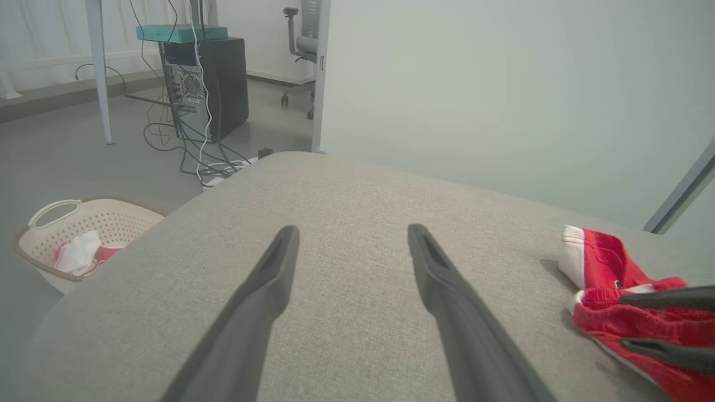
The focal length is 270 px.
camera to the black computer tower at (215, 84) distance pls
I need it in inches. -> 52.5 inches
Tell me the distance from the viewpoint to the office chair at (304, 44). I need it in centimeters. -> 199.5 centimeters
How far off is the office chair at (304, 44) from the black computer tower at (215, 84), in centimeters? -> 94.9 centimeters
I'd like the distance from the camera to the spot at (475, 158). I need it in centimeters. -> 77.1 centimeters
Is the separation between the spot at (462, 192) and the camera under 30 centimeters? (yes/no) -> no
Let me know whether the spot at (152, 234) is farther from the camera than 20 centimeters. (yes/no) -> yes
